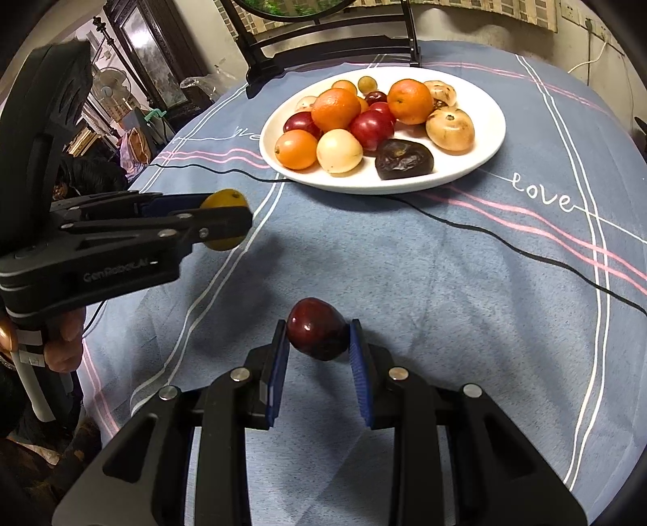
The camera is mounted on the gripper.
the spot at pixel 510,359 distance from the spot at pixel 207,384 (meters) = 0.203
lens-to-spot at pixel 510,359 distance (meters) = 0.103
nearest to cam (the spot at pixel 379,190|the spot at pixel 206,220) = spot at pixel 206,220
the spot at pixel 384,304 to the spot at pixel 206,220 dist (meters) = 0.114
